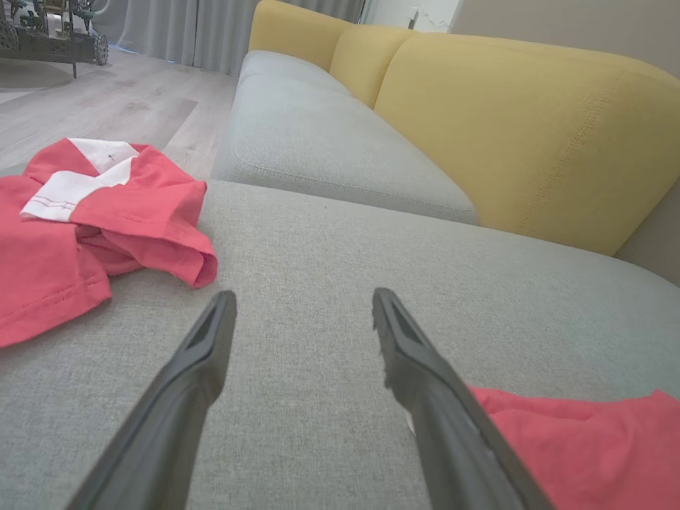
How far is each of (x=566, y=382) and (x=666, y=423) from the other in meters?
0.064

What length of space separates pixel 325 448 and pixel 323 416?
1.8 centimetres

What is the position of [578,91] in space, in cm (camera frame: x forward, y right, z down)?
(67.9, 43.5, -30.0)

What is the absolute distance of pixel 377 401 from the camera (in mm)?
217

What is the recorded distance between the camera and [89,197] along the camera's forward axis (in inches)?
8.75

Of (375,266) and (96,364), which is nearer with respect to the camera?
(96,364)

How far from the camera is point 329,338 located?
24.6cm

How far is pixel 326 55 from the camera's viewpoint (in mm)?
2592

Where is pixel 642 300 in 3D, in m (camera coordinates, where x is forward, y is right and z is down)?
(0.484, 0.400, 0.061)

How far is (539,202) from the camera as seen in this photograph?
0.734 m

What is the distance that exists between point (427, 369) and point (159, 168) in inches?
12.65

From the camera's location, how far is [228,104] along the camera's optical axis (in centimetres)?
233.0

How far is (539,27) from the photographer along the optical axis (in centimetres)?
122.8

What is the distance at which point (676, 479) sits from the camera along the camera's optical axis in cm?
19.5

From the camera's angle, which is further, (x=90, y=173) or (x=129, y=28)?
(x=129, y=28)

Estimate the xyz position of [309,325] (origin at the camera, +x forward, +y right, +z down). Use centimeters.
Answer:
(25.0, -2.2, 5.2)

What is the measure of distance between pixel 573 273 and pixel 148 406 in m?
0.546

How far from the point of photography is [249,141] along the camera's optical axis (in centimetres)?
68.3

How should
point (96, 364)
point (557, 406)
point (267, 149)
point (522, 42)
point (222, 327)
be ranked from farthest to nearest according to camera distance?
point (522, 42)
point (267, 149)
point (557, 406)
point (96, 364)
point (222, 327)

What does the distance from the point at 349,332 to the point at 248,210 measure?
0.189m

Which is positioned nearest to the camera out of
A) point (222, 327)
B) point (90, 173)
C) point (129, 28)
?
point (222, 327)

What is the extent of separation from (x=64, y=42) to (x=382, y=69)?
6.760ft

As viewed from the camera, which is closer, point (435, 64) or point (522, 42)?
point (522, 42)
